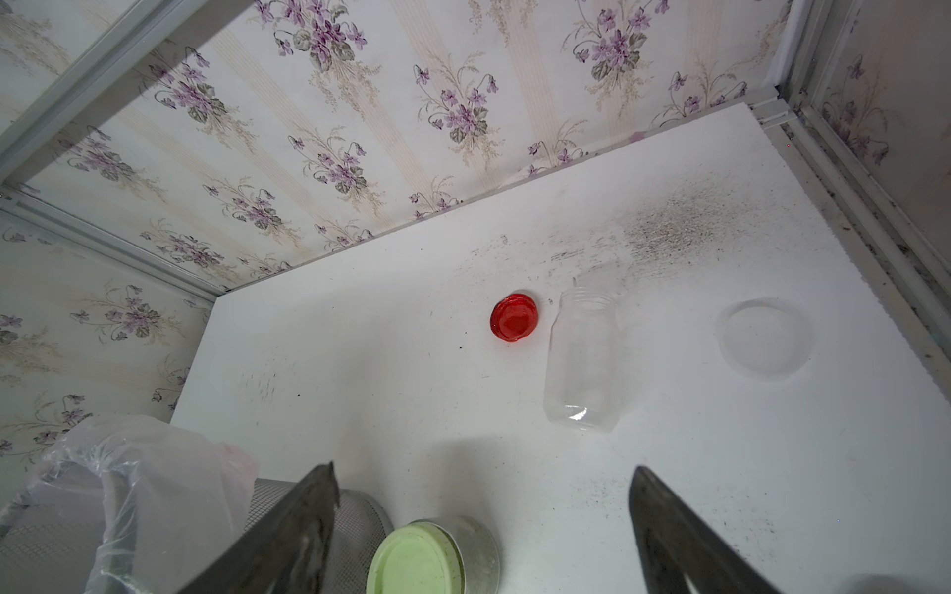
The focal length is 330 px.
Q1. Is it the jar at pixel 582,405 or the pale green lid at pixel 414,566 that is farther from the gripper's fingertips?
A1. The jar.

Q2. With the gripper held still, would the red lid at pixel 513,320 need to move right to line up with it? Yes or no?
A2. No.

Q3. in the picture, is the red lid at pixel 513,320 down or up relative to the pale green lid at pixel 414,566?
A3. Up.

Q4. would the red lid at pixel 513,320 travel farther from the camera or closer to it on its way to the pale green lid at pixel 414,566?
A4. Closer.

